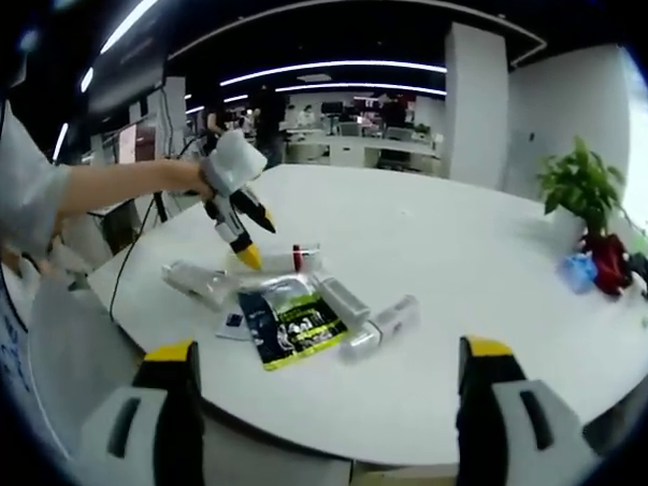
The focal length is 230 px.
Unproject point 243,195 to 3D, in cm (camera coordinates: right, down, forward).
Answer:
(-12.8, -7.5, 33.6)

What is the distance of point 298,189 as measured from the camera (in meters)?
0.808

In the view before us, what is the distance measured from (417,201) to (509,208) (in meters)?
0.477

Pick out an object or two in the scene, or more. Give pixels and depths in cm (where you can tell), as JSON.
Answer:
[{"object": "pouch", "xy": [292, 322], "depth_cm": 28.6}, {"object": "plant", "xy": [579, 189]}, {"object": "capped tube", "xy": [379, 326], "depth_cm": 24.8}]

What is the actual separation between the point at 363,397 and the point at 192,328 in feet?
0.820

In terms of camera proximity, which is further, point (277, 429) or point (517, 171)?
point (517, 171)

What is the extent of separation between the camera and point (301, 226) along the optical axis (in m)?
0.550

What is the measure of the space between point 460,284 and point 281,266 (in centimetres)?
32.1

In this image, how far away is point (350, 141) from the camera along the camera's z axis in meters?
2.556

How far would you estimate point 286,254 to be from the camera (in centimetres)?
37.7

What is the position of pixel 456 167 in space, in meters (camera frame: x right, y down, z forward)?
(1.557, -0.895, 2.227)

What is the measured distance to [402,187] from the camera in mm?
839

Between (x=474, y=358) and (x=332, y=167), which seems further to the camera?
(x=332, y=167)

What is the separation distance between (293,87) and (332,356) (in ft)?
19.512

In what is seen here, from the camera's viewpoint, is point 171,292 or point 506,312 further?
point 171,292

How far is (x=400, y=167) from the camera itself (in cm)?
322.3

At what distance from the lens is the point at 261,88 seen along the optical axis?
2.012 m

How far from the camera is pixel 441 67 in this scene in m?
2.898
